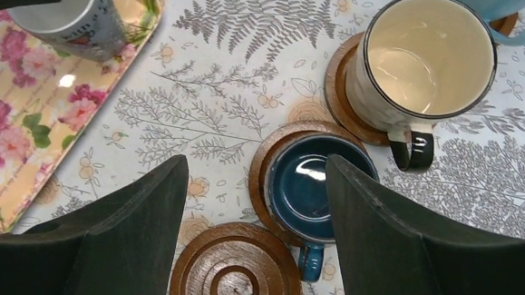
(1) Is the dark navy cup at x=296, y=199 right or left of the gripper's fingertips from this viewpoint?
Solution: Right
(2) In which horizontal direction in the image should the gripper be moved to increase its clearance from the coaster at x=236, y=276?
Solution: Right
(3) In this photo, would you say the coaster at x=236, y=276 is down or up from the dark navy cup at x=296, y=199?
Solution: Down
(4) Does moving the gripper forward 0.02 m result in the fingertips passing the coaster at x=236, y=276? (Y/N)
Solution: Y
